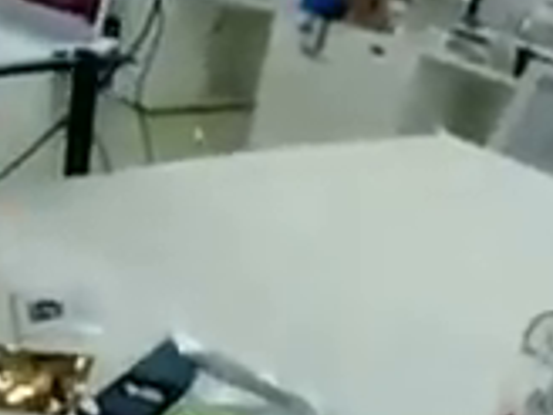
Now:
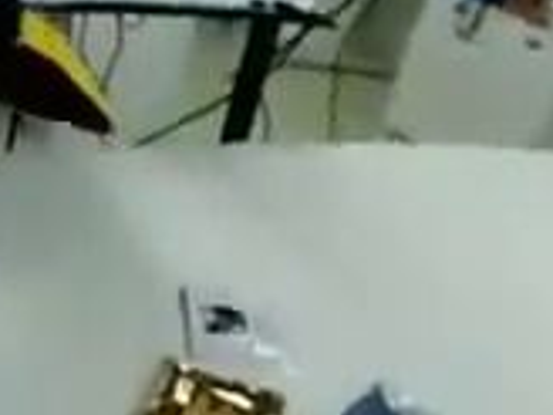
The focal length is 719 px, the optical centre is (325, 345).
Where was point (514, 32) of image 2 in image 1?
[357, 41]
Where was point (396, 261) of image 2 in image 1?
[200, 247]
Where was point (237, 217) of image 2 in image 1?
[61, 234]
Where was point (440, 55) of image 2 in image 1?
[288, 76]
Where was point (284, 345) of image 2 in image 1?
[97, 321]
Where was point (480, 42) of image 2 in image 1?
[326, 57]
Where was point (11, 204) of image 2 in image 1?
out of view
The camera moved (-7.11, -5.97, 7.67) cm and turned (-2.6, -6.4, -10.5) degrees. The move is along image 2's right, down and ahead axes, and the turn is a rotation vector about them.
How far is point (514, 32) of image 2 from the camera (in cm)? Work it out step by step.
In image 1: (357, 41)
Lens distortion: too large to triangulate
Estimated depth ≈ 252.8 cm
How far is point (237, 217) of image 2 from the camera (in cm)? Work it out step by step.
In image 1: (61, 234)
Lens distortion: too large to triangulate
Estimated depth ≈ 49.9 cm
